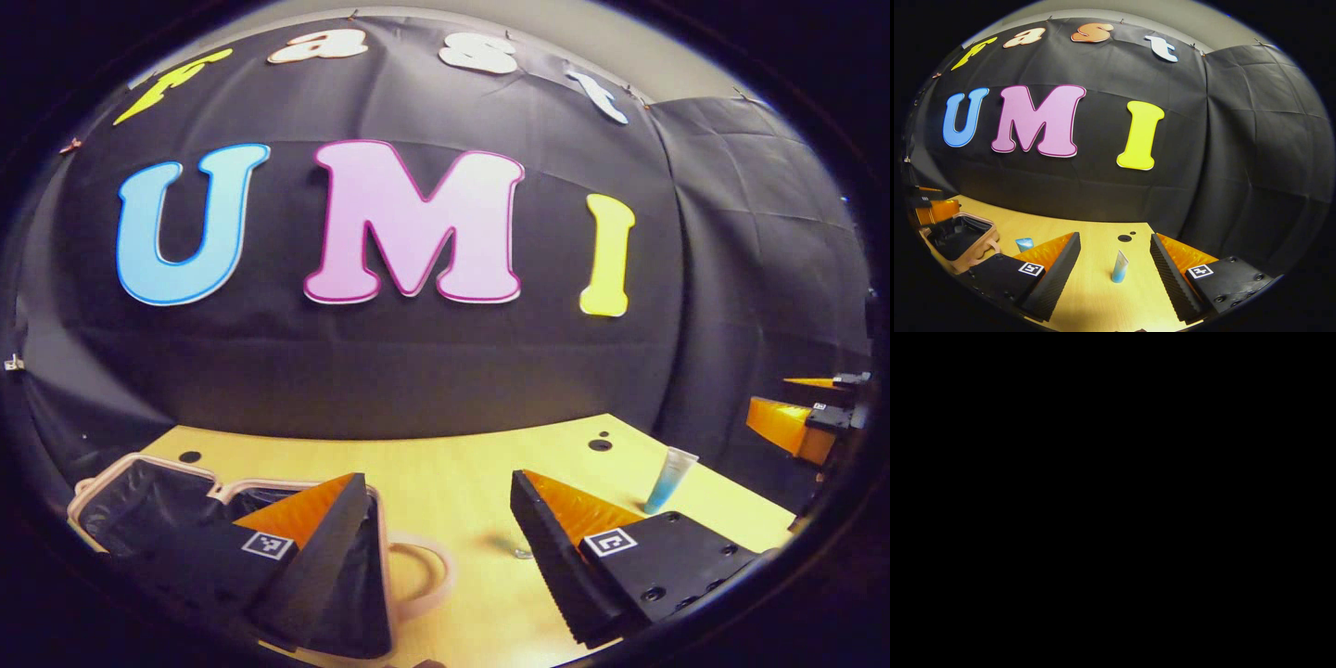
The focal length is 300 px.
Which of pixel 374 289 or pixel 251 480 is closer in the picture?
pixel 251 480

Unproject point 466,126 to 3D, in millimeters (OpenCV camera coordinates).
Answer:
(42, -437, 420)

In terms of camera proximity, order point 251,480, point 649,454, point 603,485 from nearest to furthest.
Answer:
point 251,480, point 603,485, point 649,454

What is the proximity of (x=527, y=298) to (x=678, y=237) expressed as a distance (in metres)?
0.590

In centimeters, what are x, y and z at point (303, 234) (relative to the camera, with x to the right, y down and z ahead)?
(-21.7, -17.5, 39.5)

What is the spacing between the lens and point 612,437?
1.836ft

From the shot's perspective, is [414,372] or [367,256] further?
[414,372]

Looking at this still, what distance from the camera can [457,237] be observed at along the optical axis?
0.462m

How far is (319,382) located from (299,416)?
99 mm

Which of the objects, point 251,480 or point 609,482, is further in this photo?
point 609,482

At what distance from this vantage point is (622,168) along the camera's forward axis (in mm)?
528

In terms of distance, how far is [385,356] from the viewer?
0.490 m

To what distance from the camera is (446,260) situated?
0.469 m

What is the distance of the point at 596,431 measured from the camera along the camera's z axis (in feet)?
1.935

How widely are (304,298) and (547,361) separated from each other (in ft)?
1.547

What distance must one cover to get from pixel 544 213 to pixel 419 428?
1.763 feet

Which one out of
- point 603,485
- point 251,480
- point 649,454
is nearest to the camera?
point 251,480

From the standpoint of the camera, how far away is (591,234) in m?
0.537

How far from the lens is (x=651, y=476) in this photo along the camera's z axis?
0.394 m

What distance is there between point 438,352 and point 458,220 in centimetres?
25.5

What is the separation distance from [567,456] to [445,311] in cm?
39.9

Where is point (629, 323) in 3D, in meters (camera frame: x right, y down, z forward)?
(0.448, -0.032, 0.619)

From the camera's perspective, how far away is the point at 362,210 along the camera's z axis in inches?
16.21
